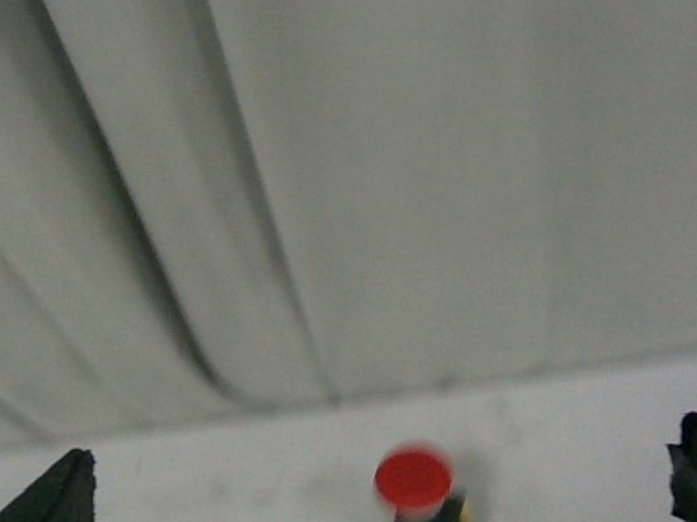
[request] pixel column 144, row 470 further than 80 cm from cam
Return a boolean.
[reply] false
[request] Estimate the distance that separates pixel column 144, row 470 and pixel column 601, row 37. Measure in centimetres.
[reply] 39.0 cm
[request] From this vantage point, how far off is pixel column 588, row 160? Measure in centimetres.
[reply] 34.0 cm
[request] Say the depth of pixel column 75, row 290. Measure in centimetres.
[reply] 38.7 cm
